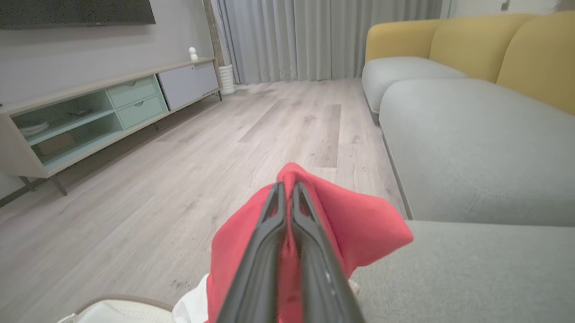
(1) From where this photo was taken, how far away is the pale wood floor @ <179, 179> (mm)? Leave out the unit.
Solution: 1234
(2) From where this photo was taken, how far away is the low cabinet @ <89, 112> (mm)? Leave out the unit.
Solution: 1443
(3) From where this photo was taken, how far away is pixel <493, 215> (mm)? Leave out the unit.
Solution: 441
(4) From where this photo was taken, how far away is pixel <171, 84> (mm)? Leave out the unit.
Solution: 1888
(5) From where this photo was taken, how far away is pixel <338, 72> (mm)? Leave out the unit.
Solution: 3279
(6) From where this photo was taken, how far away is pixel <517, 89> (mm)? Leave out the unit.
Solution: 1028
